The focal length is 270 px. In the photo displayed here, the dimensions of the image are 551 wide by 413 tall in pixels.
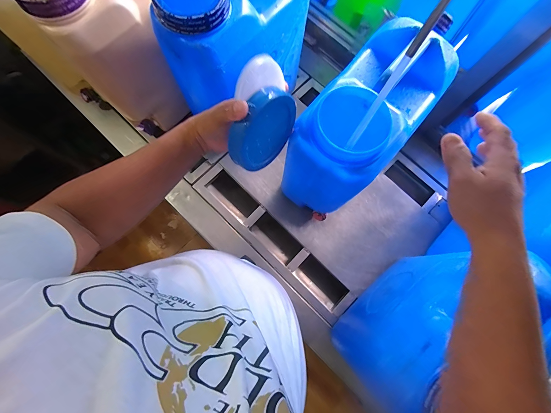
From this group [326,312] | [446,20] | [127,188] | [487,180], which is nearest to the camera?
[487,180]

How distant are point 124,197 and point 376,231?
2.234 feet

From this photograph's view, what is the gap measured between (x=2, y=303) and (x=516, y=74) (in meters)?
1.111

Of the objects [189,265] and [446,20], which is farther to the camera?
[446,20]

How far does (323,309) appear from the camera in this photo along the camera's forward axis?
0.755 m

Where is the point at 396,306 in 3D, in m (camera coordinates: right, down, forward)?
(0.222, 0.184, 0.492)

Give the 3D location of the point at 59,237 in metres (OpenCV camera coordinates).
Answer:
(-0.238, 0.034, 0.296)

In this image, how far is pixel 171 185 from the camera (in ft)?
1.359

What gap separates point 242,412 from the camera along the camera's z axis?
0.200 metres

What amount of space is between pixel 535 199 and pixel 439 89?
29.0 cm

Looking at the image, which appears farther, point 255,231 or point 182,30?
point 255,231

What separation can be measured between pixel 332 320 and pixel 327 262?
15.8 cm

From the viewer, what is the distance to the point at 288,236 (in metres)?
0.884

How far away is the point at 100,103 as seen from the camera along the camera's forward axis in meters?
0.864

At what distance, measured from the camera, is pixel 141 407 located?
0.588ft

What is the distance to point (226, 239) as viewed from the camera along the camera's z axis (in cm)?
82.5

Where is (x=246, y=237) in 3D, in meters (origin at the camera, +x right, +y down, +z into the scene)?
(-0.085, 0.090, 0.784)

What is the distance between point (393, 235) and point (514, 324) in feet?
1.965

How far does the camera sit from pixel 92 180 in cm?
35.7

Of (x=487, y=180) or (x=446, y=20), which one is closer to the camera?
(x=487, y=180)

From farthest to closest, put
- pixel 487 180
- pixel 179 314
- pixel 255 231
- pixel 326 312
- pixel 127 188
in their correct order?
pixel 255 231
pixel 326 312
pixel 127 188
pixel 179 314
pixel 487 180

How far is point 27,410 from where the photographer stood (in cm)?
15.0

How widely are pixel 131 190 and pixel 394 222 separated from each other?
0.718 m
